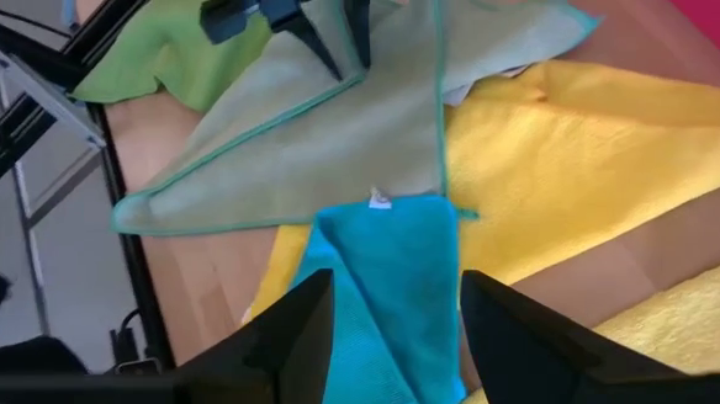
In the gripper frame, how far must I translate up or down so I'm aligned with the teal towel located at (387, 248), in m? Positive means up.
-0.083
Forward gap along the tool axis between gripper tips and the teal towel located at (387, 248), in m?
0.204
